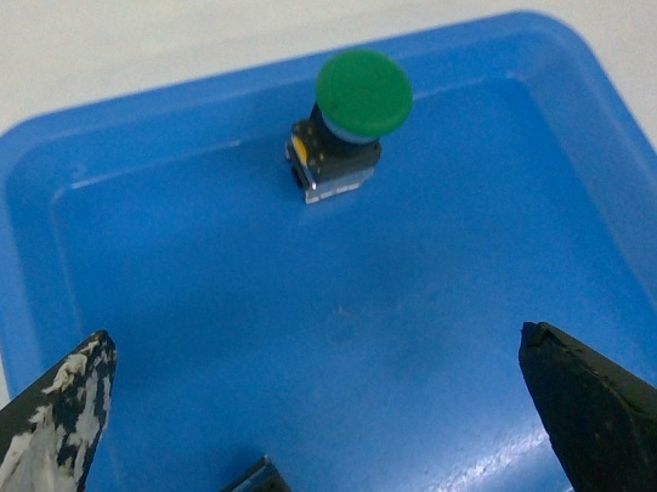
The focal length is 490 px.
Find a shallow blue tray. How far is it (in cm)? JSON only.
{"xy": [334, 338], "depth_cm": 23.1}
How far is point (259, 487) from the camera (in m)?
0.196
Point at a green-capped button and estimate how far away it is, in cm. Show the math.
Pixel: (363, 90)
Edges: (320, 74), (409, 113)
Apparent size = √((409 − 320)² + (113 − 74)²) = 97 px
True size ≈ 3.7 cm
Distance = focal length × true size / apparent size = 490 × 3.7 / 97 = 18.7 cm
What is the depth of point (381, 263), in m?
0.246
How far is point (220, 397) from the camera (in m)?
0.215
